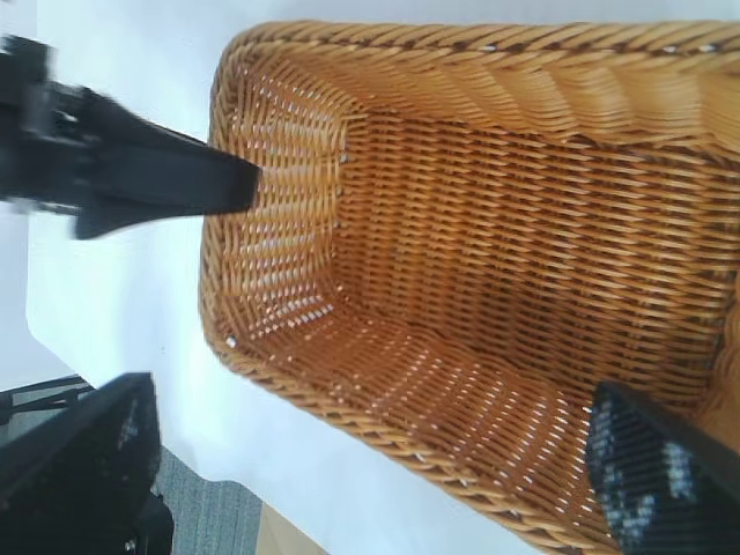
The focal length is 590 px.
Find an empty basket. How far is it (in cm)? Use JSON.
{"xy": [520, 231], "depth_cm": 30.4}
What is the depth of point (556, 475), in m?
0.250
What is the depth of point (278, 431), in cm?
43.1
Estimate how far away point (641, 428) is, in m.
0.101
